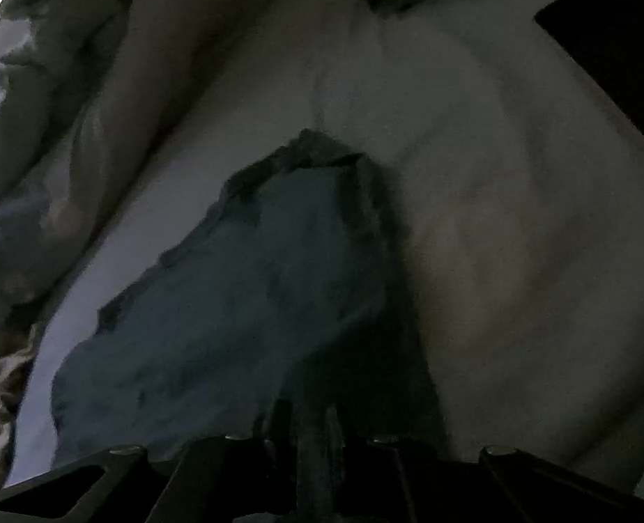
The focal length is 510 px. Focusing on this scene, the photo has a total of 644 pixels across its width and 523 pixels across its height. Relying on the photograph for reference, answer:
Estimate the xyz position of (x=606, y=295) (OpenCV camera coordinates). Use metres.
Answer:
(0.122, 0.013, 0.200)

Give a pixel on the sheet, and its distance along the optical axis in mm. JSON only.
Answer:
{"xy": [524, 242], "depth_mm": 246}

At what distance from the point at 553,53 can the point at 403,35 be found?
17.8 centimetres

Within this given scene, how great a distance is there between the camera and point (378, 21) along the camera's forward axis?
484 mm

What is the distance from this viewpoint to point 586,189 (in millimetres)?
232

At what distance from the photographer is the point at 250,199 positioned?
458 millimetres

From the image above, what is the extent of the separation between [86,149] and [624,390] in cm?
87.3

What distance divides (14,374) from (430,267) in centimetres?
87.4

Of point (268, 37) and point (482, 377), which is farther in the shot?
point (268, 37)

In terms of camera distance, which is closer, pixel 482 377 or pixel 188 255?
pixel 482 377

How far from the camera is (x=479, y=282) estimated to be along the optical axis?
0.836ft

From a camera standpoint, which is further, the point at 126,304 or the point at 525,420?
the point at 126,304

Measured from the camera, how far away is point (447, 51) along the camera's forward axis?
0.374 meters

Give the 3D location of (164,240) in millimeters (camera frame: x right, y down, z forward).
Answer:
(-188, -26, 605)

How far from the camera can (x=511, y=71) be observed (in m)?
0.310

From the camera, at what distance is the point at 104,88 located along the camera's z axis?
0.812m

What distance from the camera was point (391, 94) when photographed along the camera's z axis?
40.0cm

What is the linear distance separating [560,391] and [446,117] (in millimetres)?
204
